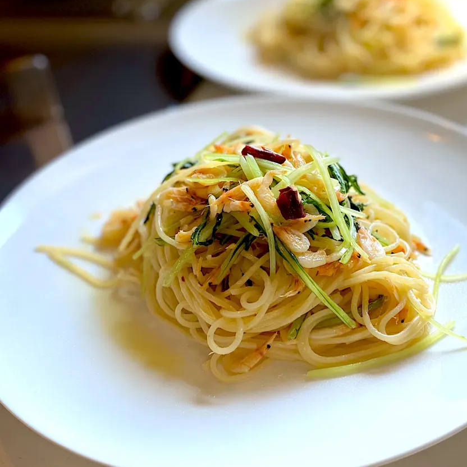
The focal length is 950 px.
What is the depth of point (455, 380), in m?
0.393
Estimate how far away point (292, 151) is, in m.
0.459
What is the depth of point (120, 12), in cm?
80.9
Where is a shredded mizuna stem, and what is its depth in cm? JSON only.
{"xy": [381, 358], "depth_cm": 41.2}
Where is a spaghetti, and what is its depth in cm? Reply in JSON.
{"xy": [274, 260], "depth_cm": 42.7}
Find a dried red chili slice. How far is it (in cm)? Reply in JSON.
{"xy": [263, 154], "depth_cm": 44.7}
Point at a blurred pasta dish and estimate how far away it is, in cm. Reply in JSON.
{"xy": [361, 24], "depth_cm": 66.8}
